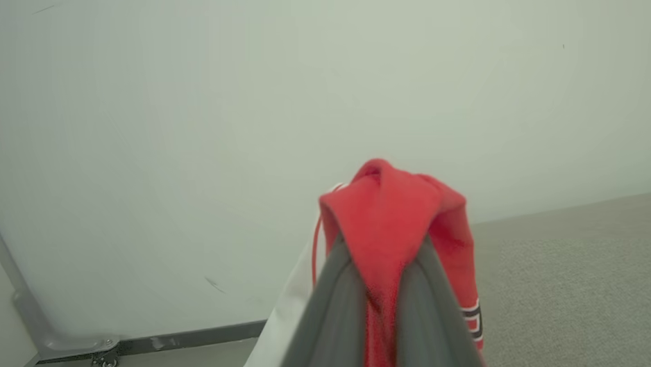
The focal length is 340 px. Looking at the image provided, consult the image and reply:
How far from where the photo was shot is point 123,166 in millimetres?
827

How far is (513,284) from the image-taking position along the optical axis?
14.32 inches

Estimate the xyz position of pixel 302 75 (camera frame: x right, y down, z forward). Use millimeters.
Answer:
(-45, -220, 712)

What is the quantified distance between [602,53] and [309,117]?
0.608 m

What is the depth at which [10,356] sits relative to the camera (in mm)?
882

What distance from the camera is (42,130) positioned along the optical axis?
0.817 meters

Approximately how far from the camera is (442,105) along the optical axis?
0.697 metres

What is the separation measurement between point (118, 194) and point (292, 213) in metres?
0.403

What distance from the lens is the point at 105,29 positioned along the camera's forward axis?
0.729 metres

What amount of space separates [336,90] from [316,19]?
0.453 ft

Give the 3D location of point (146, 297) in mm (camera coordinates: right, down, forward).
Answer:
(-451, 291, 939)

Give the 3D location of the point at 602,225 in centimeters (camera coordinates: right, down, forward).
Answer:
(36.7, 5.6, 41.8)

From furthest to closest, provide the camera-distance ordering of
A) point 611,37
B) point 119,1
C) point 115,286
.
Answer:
point 115,286, point 119,1, point 611,37

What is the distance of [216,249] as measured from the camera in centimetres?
87.4

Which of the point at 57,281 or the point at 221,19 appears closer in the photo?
the point at 221,19

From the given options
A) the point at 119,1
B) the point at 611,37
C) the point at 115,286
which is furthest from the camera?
the point at 115,286

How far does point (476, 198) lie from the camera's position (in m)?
0.758

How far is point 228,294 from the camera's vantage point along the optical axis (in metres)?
0.915

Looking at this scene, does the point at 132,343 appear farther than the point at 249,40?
Yes

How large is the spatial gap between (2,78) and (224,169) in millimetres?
506

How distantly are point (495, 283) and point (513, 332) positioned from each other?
76 mm

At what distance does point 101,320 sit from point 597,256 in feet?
3.670
